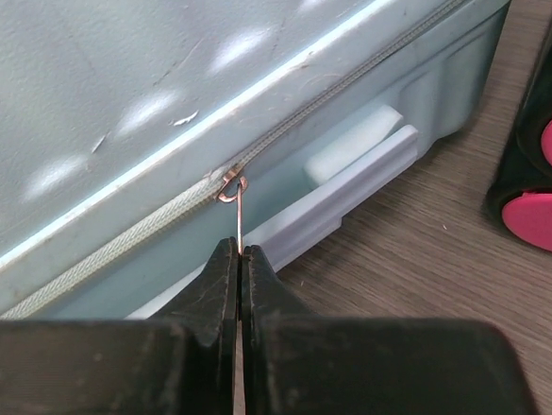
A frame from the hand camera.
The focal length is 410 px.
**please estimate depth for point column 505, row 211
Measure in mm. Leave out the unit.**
206

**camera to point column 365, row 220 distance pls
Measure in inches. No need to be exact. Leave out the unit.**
10

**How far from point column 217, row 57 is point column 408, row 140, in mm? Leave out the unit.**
93

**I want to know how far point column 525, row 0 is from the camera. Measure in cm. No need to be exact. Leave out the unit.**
31

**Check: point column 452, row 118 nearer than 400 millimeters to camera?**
yes

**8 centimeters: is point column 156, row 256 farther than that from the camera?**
yes

